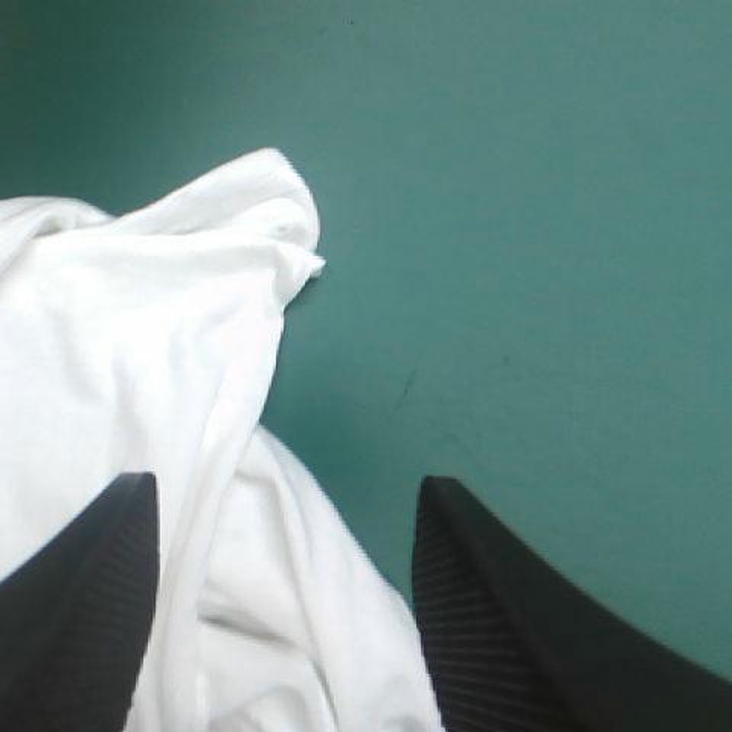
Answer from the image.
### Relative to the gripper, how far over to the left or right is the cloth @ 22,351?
Left by 0.097 m.

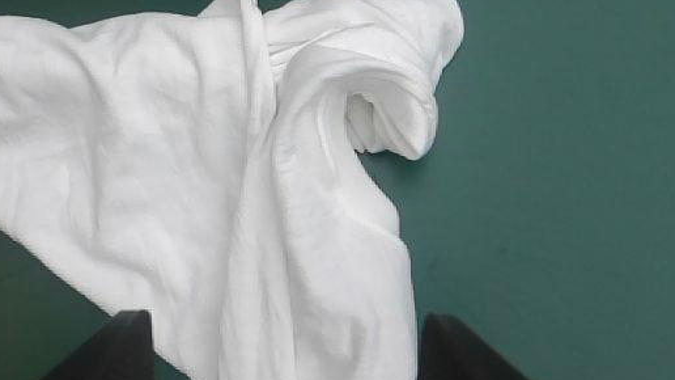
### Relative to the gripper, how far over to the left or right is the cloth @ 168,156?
Left by 0.066 m.

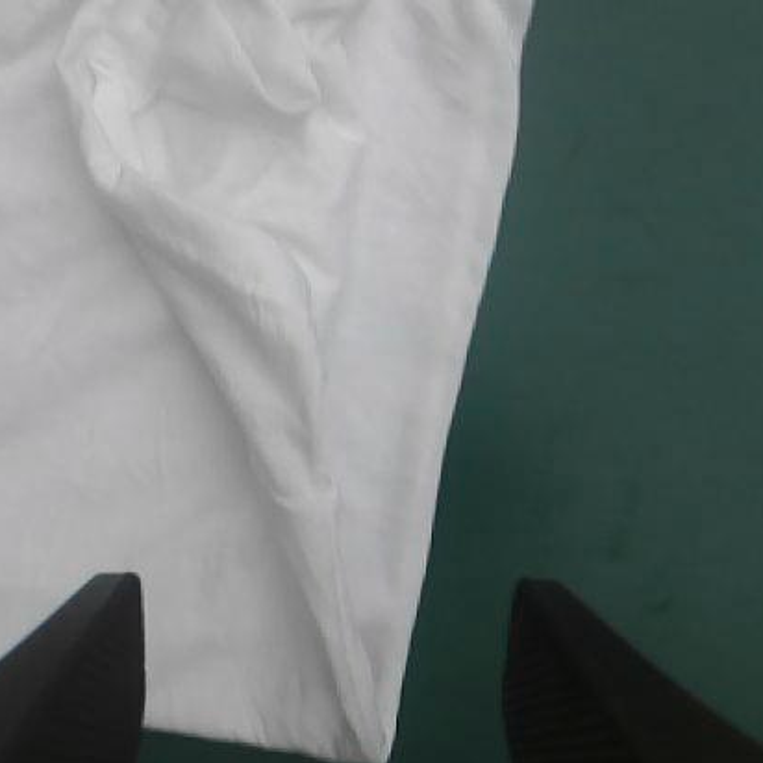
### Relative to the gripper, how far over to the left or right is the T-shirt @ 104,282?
Left by 0.069 m.

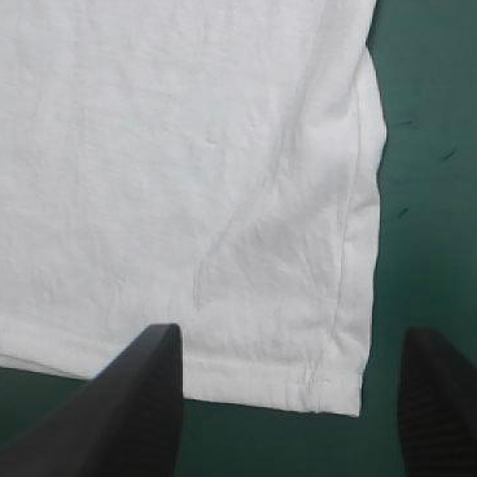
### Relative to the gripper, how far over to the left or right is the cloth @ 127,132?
Left by 0.078 m.

